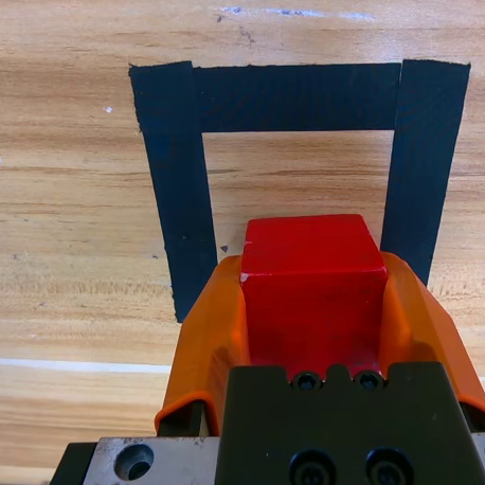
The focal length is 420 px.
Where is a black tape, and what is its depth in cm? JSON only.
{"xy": [431, 91], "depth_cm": 12.6}
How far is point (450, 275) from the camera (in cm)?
15.9
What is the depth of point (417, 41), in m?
0.12
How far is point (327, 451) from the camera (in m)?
0.07
